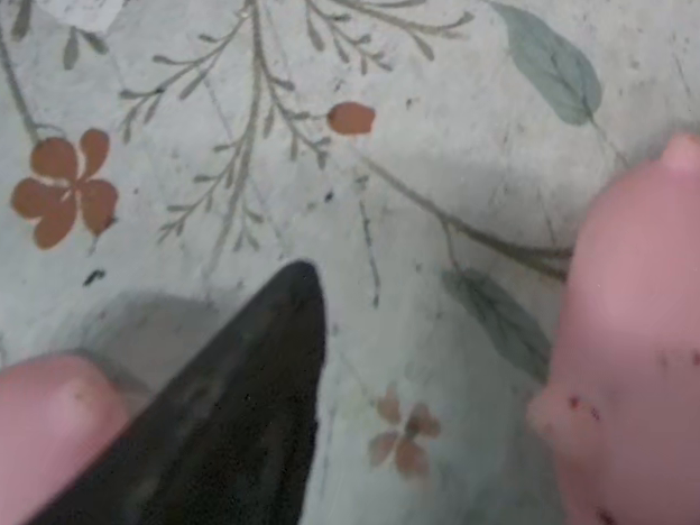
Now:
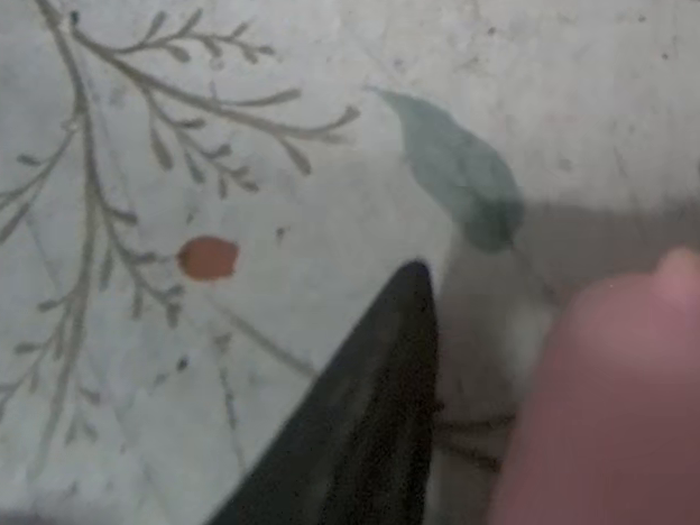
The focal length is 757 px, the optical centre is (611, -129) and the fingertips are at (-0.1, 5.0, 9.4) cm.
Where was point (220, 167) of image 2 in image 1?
[362, 51]
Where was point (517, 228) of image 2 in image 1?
[596, 109]
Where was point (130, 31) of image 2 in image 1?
out of view
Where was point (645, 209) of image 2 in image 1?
[697, 100]
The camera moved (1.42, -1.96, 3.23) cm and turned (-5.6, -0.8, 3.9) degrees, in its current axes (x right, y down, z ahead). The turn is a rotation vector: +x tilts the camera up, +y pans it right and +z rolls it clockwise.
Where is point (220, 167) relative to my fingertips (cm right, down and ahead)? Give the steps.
In image 1: (362, 51)
Lens distortion: small
With the camera's turn undone = (362, 51) rotated by (5.6, 0.8, -3.9) degrees = (388, -11)
Disparity in y = -11 - 167 = -178 px
Pixels from centre = -11 - (-129) = 118 px
Depth = (focal length × move down - pixels from centre × move ahead) / disparity = (757 × (-1.96) - 118 × 3.23) / (-178) = (-1483.72 - 381.14) / (-178) = -1864.86 / (-178) = 10.5 cm
Right of the camera ≈ -5.5 cm
Down from the camera ≈ 3.8 cm
Offset = (right, down, depth) - fingertips = (-5.5, 3.8, 10.5) - (-0.1, 5.0, 9.4) = (-5.4, -1.2, 1.1) cm
Between the fingers? no
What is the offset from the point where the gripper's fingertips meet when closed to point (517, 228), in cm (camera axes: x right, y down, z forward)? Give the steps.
In image 1: (596, 109)
Lens distortion: small
With the camera's turn undone = (596, 109) rotated by (5.6, 0.8, -3.9) degrees = (620, 30)
Disparity in y = 30 - 228 = -198 px
Pixels from centre = 30 - (-129) = 159 px
Depth = (focal length × move down - pixels from centre × move ahead) / disparity = (757 × (-1.96) - 159 × 3.23) / (-198) = (-1483.72 - 513.57) / (-198) = -1997.29 / (-198) = 10.1 cm
Right of the camera ≈ -1.2 cm
Down from the camera ≈ 4.5 cm
Offset = (right, down, depth) - fingertips = (-1.2, 4.5, 10.1) - (-0.1, 5.0, 9.4) = (-1.1, -0.5, 0.7) cm
Between the fingers? maybe
